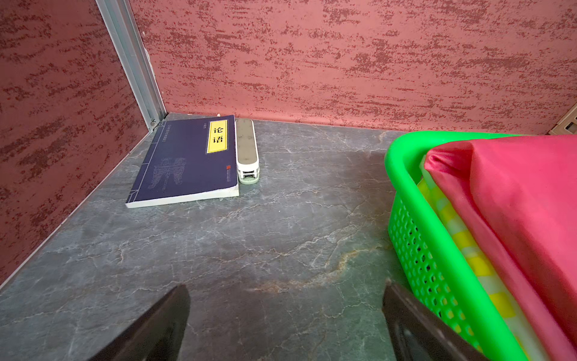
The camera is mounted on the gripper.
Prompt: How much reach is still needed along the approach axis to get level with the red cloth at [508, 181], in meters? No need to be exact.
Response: 0.06

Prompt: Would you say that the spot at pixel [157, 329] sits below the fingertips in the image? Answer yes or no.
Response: Yes.

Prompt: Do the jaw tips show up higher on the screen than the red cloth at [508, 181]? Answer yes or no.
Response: No.

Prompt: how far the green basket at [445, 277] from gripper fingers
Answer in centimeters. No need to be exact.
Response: 9

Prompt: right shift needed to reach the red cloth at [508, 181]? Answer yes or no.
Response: Yes.

